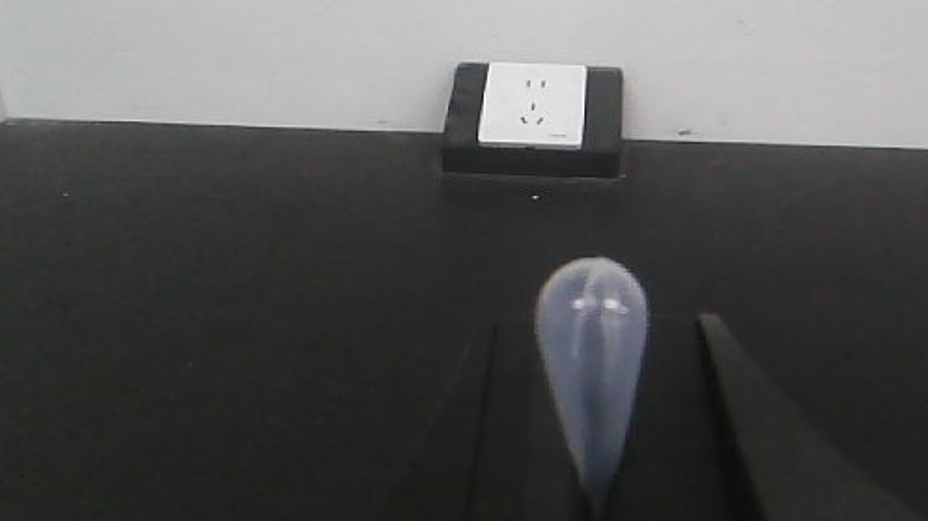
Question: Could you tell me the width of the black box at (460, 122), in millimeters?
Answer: 149

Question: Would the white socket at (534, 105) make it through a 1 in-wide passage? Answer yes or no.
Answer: no

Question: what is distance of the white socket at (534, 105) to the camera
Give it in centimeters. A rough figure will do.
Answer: 78

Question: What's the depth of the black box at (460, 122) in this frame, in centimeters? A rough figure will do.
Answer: 77

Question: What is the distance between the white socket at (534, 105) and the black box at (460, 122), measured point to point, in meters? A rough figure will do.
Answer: 0.06

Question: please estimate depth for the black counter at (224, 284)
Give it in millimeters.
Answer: 591

